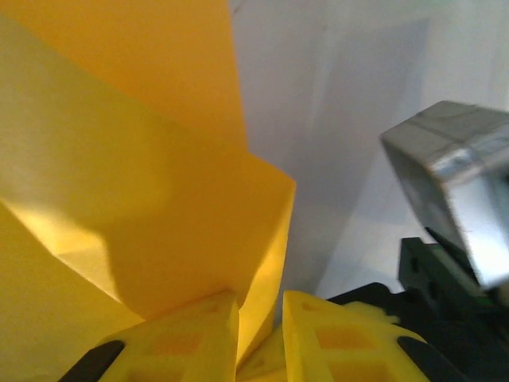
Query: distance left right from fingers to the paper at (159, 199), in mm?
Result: Left 27 mm
